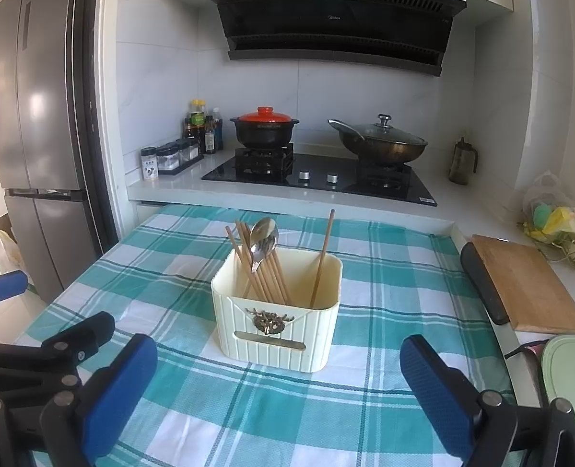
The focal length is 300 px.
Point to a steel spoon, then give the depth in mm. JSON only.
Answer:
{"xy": [263, 238], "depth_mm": 416}

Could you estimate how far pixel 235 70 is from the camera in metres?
1.182

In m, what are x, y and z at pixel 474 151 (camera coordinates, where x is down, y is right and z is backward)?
(-0.334, 0.747, -0.974)

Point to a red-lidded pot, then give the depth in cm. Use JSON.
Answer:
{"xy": [265, 130], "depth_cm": 96.2}

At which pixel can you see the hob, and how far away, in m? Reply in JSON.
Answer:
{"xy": [321, 178], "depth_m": 0.962}

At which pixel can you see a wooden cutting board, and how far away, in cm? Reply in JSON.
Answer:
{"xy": [527, 286], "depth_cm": 43.3}

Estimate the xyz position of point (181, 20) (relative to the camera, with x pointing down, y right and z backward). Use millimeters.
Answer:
(-917, -438, -954)

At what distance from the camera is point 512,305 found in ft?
1.280

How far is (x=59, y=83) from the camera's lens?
68.4cm

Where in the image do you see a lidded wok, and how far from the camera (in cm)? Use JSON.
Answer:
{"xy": [383, 144], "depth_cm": 84.3}

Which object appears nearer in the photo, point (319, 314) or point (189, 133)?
point (319, 314)

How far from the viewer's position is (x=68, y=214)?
3.063ft

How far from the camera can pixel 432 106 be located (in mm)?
1080

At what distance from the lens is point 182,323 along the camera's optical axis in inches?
17.78

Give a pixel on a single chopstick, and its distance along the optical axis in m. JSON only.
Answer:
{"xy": [322, 256], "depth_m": 0.429}

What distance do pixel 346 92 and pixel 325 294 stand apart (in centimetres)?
102.7

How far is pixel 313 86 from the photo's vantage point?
1.160 m

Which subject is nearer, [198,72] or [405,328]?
[405,328]

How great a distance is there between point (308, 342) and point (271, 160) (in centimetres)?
78.1

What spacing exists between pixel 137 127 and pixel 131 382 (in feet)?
3.329

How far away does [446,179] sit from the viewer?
1105 mm

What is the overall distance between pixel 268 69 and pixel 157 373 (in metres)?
1.228

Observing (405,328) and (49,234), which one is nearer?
(405,328)
